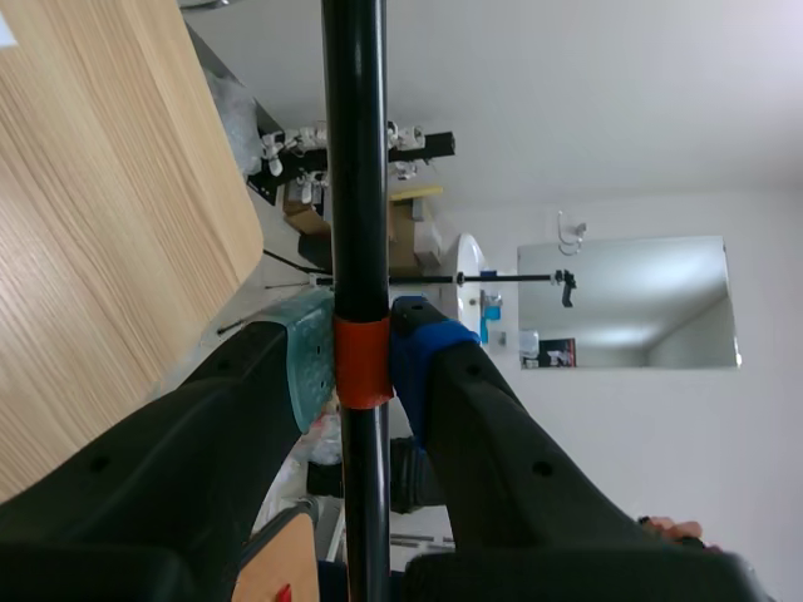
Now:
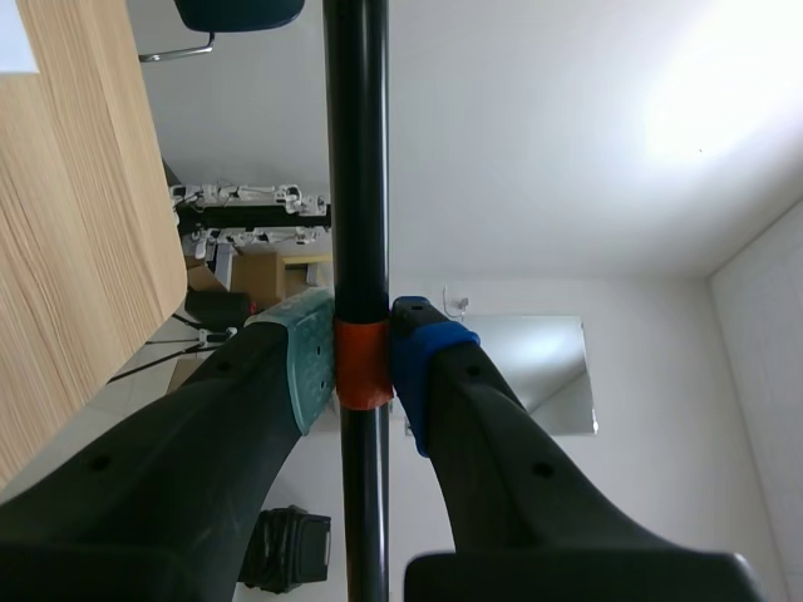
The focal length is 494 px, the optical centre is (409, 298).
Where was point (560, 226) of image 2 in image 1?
[695, 131]
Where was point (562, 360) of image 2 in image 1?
[699, 284]
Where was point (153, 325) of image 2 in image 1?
[229, 289]
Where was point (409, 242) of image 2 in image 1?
[517, 167]
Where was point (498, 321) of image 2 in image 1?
[623, 245]
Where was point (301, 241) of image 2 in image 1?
[402, 176]
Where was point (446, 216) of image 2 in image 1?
[556, 134]
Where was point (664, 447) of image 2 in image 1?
out of view
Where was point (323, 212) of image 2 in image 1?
[421, 144]
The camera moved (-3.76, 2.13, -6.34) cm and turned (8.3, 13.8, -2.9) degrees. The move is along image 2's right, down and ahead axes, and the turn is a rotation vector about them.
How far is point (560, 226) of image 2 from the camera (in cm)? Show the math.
Match in image 1: (695, 131)
Lens distortion: small
Without the rotation = (695, 131) rotated by (-8.3, -13.8, 2.9) degrees = (552, 230)
Parallax in x = 552 - 560 = -8 px, too small to triangulate
Depth ≈ 209.8 cm
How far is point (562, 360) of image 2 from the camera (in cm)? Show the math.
Match in image 1: (699, 284)
Lens distortion: small
Without the rotation = (699, 284) rotated by (-8.3, -13.8, 2.9) degrees = (556, 364)
Parallax in x = 556 - 562 = -6 px, too small to triangulate
Depth ≈ 242.1 cm
